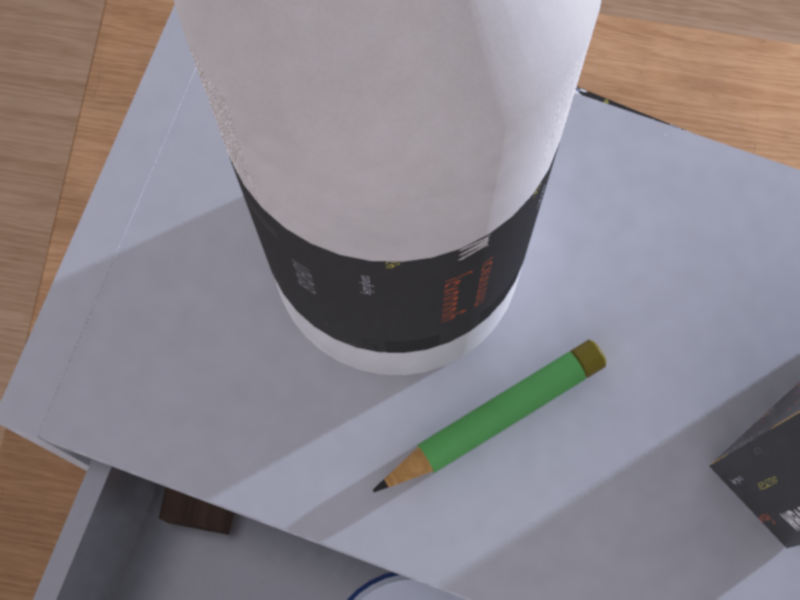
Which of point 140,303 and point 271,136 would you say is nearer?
point 271,136

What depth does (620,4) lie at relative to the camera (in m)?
2.103

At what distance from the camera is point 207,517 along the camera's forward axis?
0.603 meters

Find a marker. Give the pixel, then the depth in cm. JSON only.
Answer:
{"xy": [499, 413], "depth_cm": 49.2}

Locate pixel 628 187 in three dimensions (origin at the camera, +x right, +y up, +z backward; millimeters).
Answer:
(83, 41, -522)

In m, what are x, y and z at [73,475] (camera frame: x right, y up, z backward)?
(-0.242, -0.130, -1.073)

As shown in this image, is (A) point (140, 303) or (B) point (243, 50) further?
(A) point (140, 303)

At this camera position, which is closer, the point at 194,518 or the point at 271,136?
the point at 271,136

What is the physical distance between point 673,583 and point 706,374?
0.073 metres

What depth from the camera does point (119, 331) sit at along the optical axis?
511mm

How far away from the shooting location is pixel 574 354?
1.633ft

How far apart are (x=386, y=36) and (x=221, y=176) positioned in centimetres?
27.3

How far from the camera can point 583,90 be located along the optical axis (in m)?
1.123

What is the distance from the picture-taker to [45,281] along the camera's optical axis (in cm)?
110.7

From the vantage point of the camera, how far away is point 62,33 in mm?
2097

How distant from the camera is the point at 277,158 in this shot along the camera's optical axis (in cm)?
30.0

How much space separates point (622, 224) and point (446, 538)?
0.128 metres

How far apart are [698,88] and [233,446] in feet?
2.417
